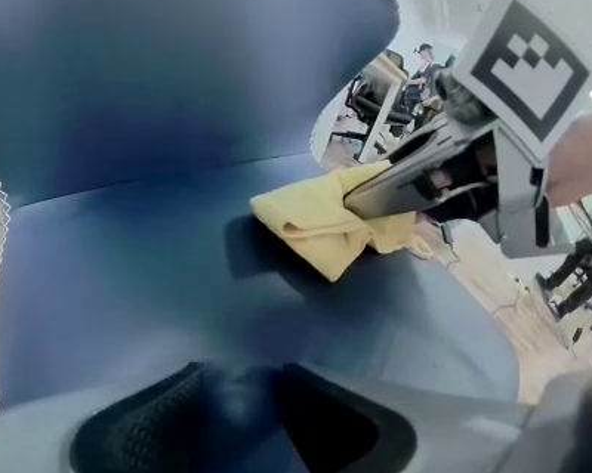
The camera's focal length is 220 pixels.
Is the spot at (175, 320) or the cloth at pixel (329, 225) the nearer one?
the spot at (175, 320)

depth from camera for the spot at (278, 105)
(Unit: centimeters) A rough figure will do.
24 cm

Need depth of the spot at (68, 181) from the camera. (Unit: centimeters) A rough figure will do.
13 cm

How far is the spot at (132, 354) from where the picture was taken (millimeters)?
79 mm

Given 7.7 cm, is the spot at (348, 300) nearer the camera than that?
no

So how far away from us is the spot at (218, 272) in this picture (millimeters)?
133 mm

